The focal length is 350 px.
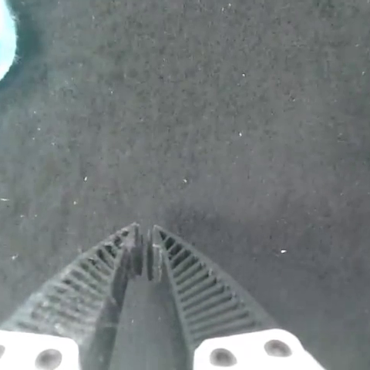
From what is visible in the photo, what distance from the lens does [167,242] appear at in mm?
123

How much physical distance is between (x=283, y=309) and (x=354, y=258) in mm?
40

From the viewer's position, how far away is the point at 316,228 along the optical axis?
0.162 meters

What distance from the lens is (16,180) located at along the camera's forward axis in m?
0.163

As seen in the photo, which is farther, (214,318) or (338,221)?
(338,221)

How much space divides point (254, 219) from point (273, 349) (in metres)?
0.088

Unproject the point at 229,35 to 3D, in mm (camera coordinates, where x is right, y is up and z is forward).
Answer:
(22, 73, 171)

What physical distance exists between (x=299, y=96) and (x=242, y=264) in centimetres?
8.4

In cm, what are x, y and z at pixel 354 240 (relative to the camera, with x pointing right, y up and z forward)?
(7.7, -2.6, 16.1)

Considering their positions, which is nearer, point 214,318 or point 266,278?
point 214,318

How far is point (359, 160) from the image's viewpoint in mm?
165

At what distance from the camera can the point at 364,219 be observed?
0.533 feet

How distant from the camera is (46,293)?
0.302 feet

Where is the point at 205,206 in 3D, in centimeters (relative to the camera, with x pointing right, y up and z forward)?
(1.0, -1.0, 16.3)

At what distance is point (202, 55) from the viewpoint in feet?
0.559

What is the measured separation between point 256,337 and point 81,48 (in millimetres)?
152

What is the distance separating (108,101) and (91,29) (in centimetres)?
3.8

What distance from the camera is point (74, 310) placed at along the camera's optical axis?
0.286 ft

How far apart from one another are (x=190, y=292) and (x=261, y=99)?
10.6cm

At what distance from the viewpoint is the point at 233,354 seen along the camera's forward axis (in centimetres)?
7.4
